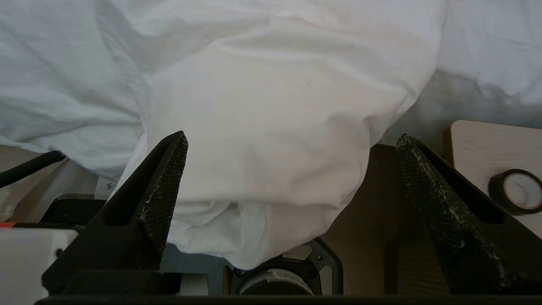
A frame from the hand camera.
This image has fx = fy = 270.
How far does point x=494, y=47 sit from the tape roll located at x=516, y=191? Measure in centimetres. A rough figure will do.
20 cm.
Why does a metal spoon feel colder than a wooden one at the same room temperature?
Metal conducts heat away from your hand faster than wood does.
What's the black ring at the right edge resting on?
The black ring is on a light-coloured, flat surface with a rounded corner.
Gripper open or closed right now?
It's open.
How far back from the lens is point x=494, y=47? Measure in centimetres. A rough figure will do.
38 cm.
i need the depth for the tape roll located at x=516, y=191
Measure in centimetres. A rough figure will do.
35 cm.
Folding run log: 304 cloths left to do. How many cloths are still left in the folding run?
There are 304 cloths left to do.
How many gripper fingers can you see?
Two gripper fingers are visible.
